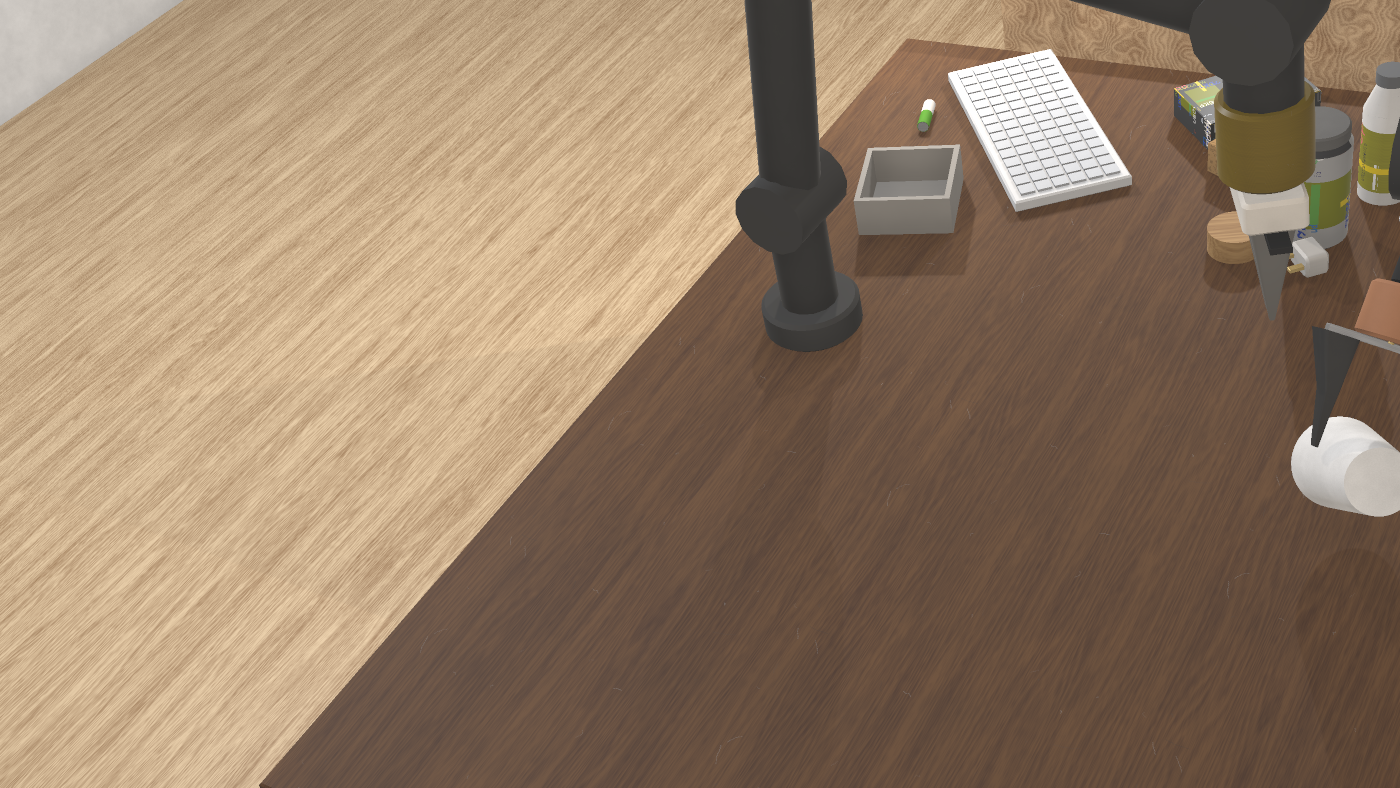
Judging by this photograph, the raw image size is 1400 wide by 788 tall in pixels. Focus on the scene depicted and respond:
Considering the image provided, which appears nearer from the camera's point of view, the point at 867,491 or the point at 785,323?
the point at 867,491

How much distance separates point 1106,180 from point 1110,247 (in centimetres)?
10.5

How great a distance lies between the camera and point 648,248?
10.039 feet

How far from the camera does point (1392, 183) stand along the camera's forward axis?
1.343 metres

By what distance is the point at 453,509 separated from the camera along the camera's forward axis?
8.593ft

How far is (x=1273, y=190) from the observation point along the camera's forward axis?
1.310 metres

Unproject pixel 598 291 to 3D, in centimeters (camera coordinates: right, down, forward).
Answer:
(-17.9, -18.1, 298.7)

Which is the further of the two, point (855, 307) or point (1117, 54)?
point (1117, 54)

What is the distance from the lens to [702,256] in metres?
3.009

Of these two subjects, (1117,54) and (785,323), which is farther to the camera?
(1117,54)

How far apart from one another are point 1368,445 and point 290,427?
1.955 meters

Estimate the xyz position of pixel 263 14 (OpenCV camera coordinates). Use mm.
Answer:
(-1066, -927, 4135)

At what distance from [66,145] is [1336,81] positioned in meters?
2.750

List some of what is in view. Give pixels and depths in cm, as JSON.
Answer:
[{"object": "tray", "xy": [909, 190], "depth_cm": 191.7}, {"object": "keyboard", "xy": [1037, 131], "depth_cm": 193.6}]

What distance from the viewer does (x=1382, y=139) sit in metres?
1.694

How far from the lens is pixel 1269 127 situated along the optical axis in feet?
4.193

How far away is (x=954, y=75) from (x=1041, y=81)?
0.363 feet

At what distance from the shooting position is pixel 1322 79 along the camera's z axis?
2.262 meters
